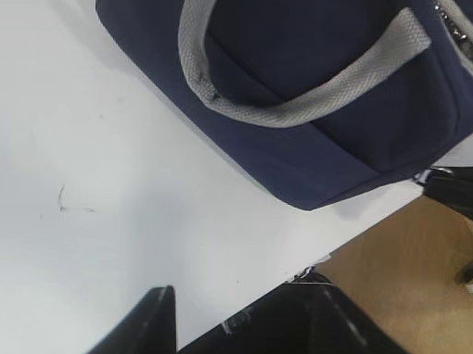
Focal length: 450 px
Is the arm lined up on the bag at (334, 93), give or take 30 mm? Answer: nope
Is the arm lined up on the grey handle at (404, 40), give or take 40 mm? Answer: nope
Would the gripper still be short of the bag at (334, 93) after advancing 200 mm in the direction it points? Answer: nope
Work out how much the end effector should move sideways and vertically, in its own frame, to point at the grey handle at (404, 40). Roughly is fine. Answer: right: 0.07 m / up: 0.07 m
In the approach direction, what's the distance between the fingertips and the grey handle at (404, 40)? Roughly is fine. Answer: 0.12 m
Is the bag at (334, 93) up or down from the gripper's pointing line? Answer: up
